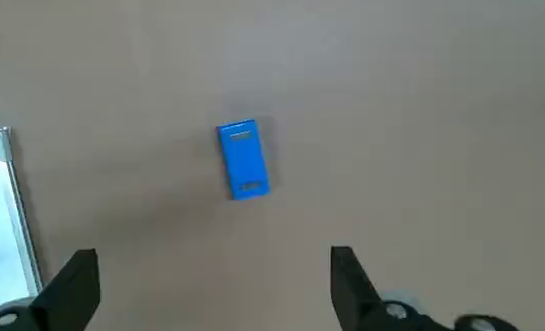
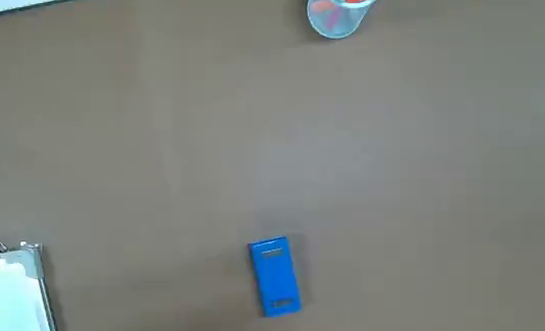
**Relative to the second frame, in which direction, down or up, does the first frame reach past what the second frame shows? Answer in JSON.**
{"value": "down"}

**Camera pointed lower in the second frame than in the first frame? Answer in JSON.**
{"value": "no"}

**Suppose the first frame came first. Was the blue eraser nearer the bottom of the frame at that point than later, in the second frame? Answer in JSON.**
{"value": "no"}

